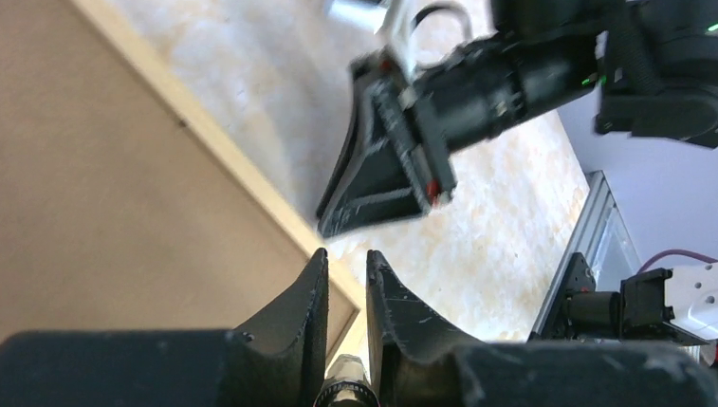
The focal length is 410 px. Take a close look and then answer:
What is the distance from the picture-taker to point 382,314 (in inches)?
3.69

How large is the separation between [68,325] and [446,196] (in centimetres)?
22.6

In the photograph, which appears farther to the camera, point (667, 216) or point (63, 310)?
point (667, 216)

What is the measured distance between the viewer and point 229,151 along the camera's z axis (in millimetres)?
274

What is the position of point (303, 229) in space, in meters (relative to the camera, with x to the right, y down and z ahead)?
(-0.041, 0.019, 0.305)

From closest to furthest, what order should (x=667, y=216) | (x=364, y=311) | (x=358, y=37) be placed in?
(x=364, y=311) → (x=358, y=37) → (x=667, y=216)

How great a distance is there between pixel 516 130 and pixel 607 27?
358 mm

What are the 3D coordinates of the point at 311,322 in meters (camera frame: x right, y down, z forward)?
(-0.011, 0.027, 0.092)

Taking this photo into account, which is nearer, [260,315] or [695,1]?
[260,315]

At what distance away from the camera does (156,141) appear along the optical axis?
9.69 inches

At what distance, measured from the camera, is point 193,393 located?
1.30 inches

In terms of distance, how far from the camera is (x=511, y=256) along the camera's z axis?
50.8 cm

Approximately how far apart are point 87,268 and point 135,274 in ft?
0.078

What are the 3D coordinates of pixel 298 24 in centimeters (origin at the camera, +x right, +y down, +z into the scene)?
(-5.1, -15.0, 34.3)

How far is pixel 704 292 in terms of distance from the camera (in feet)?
1.373

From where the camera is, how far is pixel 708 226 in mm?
706

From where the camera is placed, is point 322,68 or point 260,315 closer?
point 260,315

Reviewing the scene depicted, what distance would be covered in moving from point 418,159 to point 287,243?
0.111 m

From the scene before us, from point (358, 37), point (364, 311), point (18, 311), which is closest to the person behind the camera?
point (18, 311)

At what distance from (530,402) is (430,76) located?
0.832 feet

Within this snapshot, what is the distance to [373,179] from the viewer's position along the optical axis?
0.905ft

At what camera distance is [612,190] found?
763 mm

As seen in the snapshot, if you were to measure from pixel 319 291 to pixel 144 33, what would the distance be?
235mm
